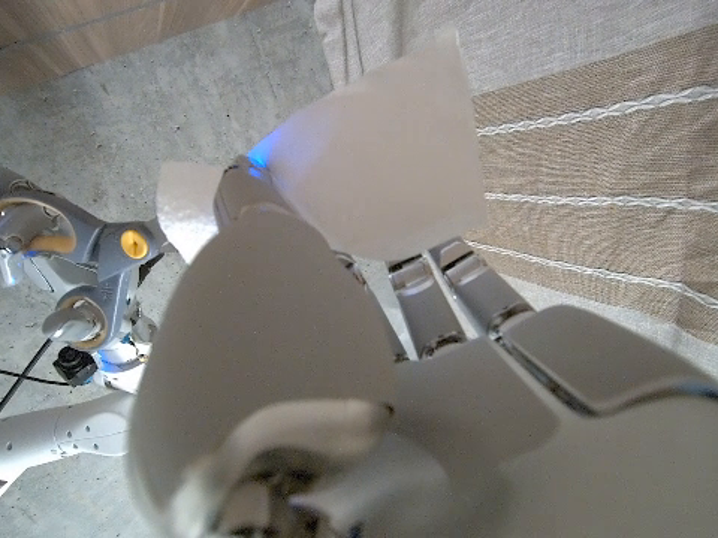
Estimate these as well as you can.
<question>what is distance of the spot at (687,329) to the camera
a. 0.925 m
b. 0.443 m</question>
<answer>b</answer>
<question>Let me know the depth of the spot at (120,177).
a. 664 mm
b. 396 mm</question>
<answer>a</answer>
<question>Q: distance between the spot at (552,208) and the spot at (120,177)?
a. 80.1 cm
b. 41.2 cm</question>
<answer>a</answer>
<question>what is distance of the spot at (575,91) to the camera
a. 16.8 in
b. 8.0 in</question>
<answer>a</answer>
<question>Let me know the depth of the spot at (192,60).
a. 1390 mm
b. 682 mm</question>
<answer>b</answer>
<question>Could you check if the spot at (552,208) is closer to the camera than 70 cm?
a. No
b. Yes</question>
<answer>b</answer>
